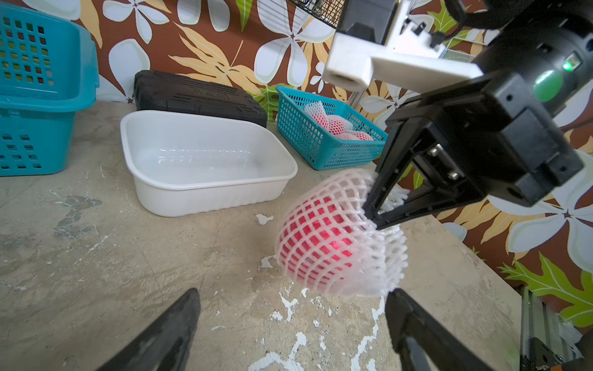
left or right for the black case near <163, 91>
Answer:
left
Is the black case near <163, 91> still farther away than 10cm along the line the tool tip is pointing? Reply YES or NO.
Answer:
YES
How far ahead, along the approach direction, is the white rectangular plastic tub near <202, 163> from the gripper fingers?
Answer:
28cm
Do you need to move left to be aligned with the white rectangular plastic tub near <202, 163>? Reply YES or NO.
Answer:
YES
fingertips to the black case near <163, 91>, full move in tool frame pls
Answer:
left by 23cm / up by 6cm / forward by 33cm
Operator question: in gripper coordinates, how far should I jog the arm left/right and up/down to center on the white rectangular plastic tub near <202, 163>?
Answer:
left by 16cm / down by 5cm
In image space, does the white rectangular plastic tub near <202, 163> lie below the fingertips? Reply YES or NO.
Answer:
NO
